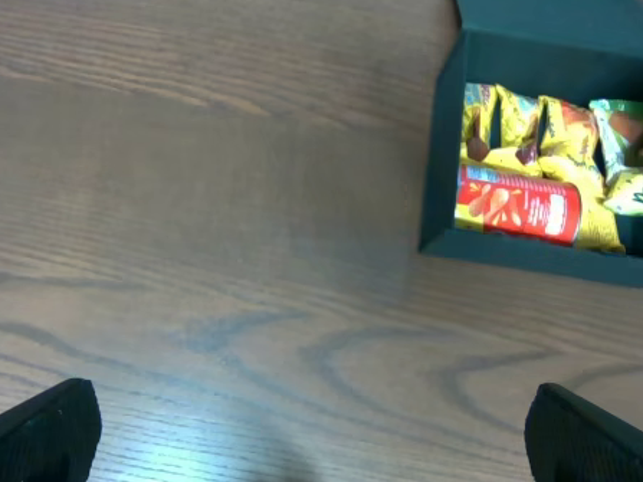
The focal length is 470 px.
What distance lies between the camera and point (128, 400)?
0.371m

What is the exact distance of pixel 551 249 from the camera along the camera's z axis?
351 millimetres

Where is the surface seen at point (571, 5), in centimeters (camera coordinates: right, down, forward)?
(24.2, -22.9, 45.4)

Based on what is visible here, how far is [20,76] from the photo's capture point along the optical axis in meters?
0.444

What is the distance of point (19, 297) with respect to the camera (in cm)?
38.8

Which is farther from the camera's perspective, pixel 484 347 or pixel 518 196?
pixel 484 347

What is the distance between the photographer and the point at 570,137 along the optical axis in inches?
16.51

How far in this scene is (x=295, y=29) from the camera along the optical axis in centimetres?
47.7

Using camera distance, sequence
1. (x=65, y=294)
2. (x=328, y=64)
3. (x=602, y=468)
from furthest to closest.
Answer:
(x=328, y=64) > (x=65, y=294) > (x=602, y=468)

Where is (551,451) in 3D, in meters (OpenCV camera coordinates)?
(0.043, 0.039, 0.087)

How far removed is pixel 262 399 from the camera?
1.240ft

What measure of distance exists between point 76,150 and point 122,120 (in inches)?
1.99

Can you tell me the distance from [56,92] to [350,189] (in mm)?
298

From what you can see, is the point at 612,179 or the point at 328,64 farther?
the point at 328,64

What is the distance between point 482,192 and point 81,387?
1.089 ft

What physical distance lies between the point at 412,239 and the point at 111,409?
0.290 m

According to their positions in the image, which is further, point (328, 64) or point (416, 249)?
point (328, 64)

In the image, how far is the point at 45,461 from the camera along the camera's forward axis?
0.078 m

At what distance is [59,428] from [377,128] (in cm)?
40.9

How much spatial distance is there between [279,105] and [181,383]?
268 millimetres

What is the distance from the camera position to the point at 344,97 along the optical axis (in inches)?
18.07

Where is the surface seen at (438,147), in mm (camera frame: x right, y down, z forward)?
(104, -84, 423)

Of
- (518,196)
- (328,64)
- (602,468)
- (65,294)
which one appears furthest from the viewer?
(328,64)
